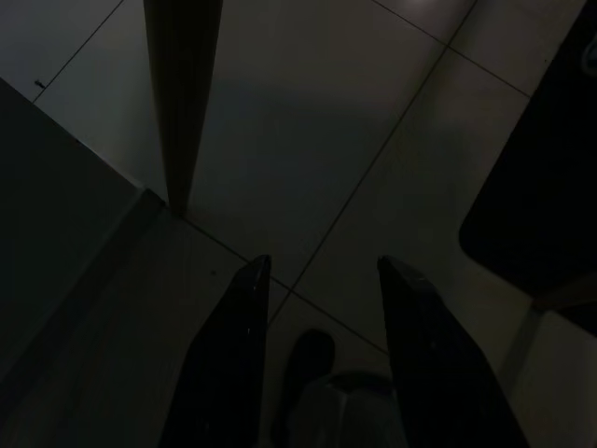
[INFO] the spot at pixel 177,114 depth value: 32.4 centimeters
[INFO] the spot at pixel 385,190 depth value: 68.6 centimeters
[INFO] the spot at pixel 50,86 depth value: 69.4 centimeters
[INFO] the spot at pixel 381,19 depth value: 75.0 centimeters
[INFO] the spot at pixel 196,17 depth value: 22.4 centimeters
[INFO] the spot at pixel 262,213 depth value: 66.1 centimeters
